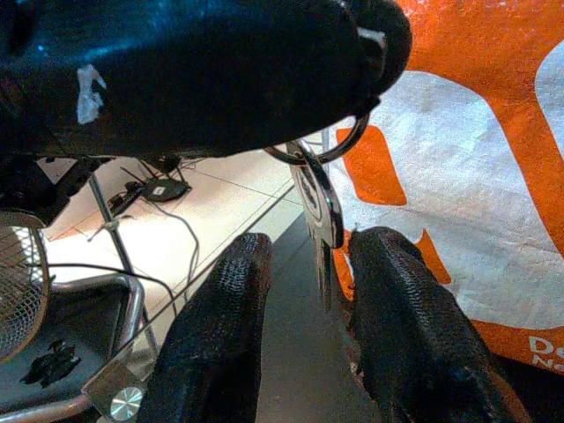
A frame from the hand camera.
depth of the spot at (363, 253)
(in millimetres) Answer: 90 millimetres
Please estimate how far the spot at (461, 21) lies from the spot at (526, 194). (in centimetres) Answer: 9.1 centimetres
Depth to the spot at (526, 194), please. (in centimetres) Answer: 17.9 centimetres
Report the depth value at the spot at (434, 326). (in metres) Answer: 0.060 metres
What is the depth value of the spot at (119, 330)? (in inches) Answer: 23.7 inches
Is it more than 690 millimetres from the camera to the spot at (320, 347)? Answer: No
